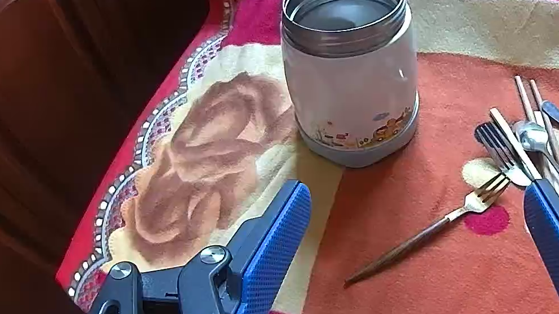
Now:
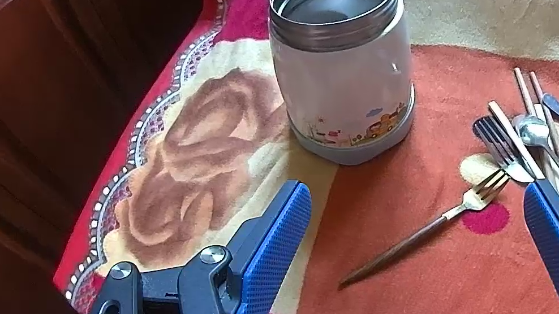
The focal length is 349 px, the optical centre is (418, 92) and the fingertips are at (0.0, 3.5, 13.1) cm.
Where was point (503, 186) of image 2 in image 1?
[503, 189]
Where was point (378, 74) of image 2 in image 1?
[386, 80]
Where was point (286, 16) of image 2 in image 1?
[297, 22]
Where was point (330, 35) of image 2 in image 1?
[340, 42]
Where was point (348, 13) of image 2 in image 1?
[358, 21]
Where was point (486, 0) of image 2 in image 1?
[489, 10]
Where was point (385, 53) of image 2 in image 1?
[392, 60]
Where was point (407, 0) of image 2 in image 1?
[413, 8]
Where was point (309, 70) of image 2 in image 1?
[320, 75]
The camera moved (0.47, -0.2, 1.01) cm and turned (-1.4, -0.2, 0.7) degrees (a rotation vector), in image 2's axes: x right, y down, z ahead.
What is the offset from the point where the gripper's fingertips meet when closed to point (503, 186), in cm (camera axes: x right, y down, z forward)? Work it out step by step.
In image 1: (503, 189)
Lens distortion: small
Corrected for the turn = (503, 189) rotated by (1.4, 0.2, -0.7) degrees = (505, 179)
Parallax in y = 179 - 186 = -7 px, too small to triangulate
Depth ≈ 25.5 cm
Right of the camera ≈ 6.5 cm
Down from the camera ≈ 7.2 cm
From the fingertips = (right, down, depth) - fingertips = (6.5, 7.2, 25.5) - (0.0, 3.5, 13.1) = (6.5, 3.7, 12.4) cm
Between the fingers? no
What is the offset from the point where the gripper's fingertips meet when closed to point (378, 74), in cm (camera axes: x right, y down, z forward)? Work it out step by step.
In image 1: (386, 80)
Lens distortion: small
Corrected for the turn = (386, 80) rotated by (1.4, 0.2, -0.7) degrees = (387, 72)
Parallax in x = 387 - 378 = 9 px, too small to triangulate
Depth ≈ 21.7 cm
Right of the camera = (x - centre x) × depth / focal length = (378 - 418) × 21.7 / 349 = -2.5 cm
Down from the camera = (y - centre y) × depth / focal length = (74 - 92) × 21.7 / 349 = -1.1 cm
From the fingertips = (right, down, depth) - fingertips = (-2.5, -1.1, 21.7) - (0.0, 3.5, 13.1) = (-2.5, -4.6, 8.6) cm
Between the fingers? no
